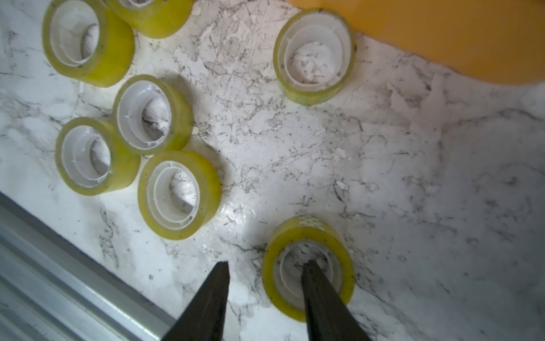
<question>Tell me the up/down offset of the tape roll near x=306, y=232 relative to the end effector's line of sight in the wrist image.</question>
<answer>Up: 0.7 inches</answer>
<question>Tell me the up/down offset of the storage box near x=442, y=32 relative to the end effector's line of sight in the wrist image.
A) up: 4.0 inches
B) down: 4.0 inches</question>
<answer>A)</answer>
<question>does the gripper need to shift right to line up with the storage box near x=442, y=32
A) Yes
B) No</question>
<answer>A)</answer>
